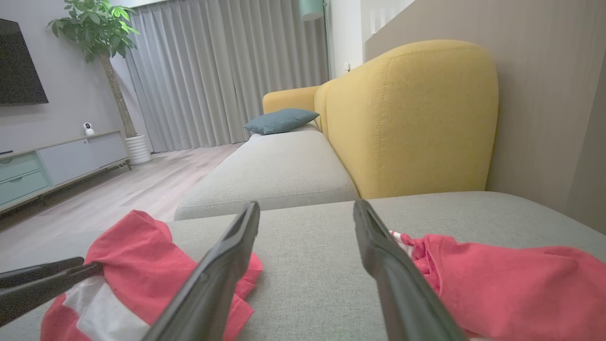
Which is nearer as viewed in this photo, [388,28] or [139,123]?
[388,28]

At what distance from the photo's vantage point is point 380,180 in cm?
60.0

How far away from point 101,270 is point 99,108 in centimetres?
368.2

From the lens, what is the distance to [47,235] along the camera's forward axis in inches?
54.91

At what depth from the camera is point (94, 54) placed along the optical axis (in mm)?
2681

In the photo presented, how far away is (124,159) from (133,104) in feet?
3.797

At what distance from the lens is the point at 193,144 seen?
3.856 m

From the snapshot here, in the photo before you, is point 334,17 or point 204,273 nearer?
point 204,273

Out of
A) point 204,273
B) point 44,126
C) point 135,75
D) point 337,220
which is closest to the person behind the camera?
point 204,273

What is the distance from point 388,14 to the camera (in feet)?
5.027

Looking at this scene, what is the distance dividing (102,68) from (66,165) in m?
1.632

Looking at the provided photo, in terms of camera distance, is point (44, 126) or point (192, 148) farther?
point (192, 148)

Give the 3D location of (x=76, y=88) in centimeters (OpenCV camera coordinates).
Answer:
(-257.3, -114.9, 252.7)

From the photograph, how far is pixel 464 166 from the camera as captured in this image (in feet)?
1.848

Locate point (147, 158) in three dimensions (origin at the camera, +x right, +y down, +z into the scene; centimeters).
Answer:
(-215.8, -43.2, 320.7)

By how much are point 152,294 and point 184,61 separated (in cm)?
407.7

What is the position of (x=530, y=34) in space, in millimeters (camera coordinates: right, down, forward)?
(464, -317, 445)

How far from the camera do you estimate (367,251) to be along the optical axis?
84 mm

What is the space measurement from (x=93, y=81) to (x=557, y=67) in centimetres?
400.8

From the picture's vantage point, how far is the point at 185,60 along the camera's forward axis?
11.105 ft

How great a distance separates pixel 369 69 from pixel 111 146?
121.67 inches

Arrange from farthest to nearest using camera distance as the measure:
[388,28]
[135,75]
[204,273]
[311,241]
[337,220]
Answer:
1. [135,75]
2. [388,28]
3. [337,220]
4. [311,241]
5. [204,273]

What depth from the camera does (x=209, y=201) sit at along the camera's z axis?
26.57 inches
